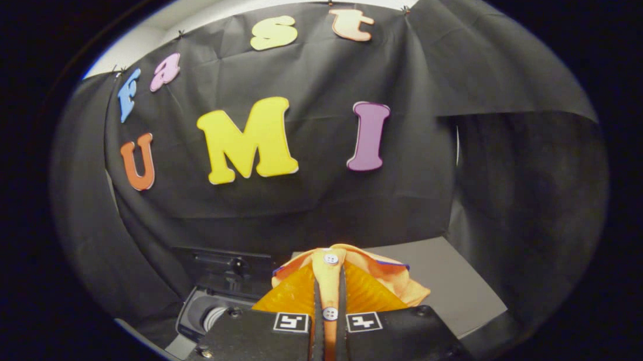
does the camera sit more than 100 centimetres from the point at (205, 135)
no
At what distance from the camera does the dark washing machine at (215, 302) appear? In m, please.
0.417
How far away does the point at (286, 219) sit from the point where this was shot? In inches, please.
29.0
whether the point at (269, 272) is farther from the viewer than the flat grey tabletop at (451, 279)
yes
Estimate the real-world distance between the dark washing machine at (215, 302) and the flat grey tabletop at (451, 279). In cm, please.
67.3
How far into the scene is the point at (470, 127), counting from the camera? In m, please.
0.456
